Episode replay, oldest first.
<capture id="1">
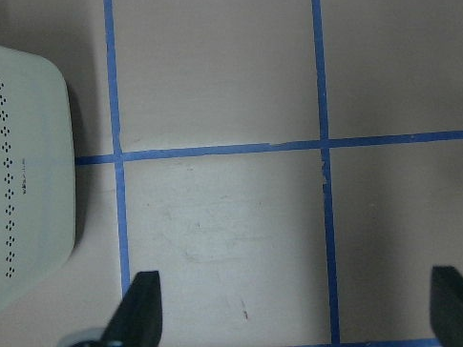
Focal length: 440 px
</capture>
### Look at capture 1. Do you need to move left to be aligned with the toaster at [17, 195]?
yep

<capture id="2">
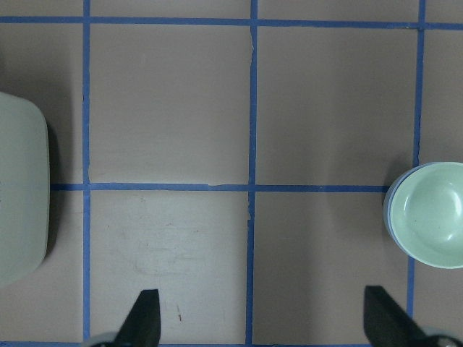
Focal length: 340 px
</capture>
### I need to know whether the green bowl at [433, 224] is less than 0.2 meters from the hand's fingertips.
nope

